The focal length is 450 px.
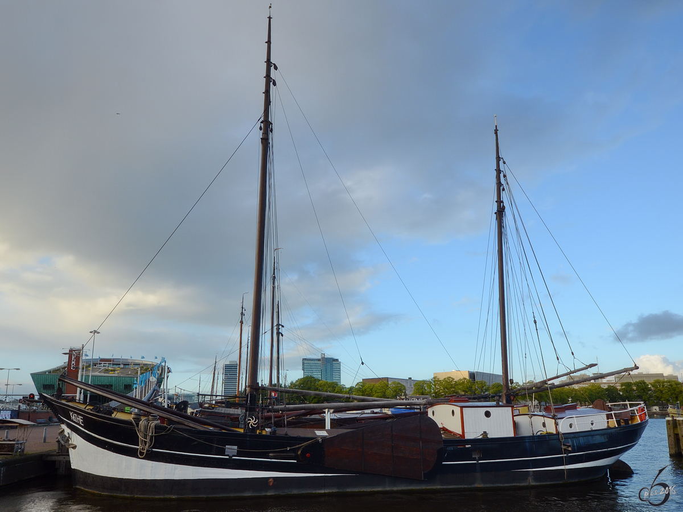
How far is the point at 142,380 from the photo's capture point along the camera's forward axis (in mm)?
54531

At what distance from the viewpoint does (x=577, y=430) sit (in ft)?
75.6

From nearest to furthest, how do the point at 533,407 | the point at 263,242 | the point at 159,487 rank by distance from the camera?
the point at 159,487 → the point at 263,242 → the point at 533,407

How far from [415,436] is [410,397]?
16271mm

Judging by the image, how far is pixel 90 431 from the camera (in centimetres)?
1822

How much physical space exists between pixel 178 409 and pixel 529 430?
17433mm

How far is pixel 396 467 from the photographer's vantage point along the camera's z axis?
19109mm

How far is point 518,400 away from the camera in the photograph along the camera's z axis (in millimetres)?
73125

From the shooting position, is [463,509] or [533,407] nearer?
[463,509]

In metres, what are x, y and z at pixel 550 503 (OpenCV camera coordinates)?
(8.73, 10.37, 18.95)

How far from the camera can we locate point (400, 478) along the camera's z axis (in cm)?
1980

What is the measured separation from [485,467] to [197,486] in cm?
1254

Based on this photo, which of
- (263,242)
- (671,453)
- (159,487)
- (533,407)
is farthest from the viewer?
(671,453)

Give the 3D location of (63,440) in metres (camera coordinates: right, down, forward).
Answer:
(-12.33, 8.19, 20.08)

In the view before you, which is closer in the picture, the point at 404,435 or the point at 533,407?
the point at 404,435

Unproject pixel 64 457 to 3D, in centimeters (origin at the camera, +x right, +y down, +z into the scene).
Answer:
(-1393, 1010, 2273)

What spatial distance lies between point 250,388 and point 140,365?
181 feet

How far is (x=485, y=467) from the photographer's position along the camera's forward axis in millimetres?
20641

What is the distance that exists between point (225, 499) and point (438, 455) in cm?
906

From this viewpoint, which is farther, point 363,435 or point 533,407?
point 533,407

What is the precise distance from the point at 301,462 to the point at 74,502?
350 inches

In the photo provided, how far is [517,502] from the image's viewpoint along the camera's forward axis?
19016 mm

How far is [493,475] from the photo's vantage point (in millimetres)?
20828
